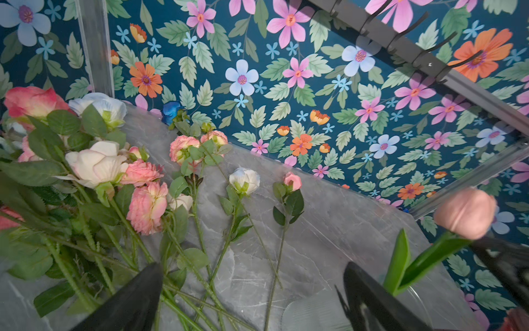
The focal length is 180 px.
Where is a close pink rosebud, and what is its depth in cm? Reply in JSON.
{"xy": [465, 215], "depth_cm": 13.7}
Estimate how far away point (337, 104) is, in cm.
52.6
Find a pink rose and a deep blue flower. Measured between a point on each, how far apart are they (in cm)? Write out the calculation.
Pink rose: pixel (147, 206), depth ≈ 27.3 cm
Deep blue flower: pixel (171, 107), depth ≈ 48.3 cm
Gap across the image ≈ 20.9 cm
Depth gap = 48.3 - 27.3 = 21.0 cm
Distance = √(gap across the image² + depth gap²) = √(20.9² + 21.0²) = 29.6 cm
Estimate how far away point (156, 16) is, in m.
0.426
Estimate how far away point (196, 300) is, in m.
0.283
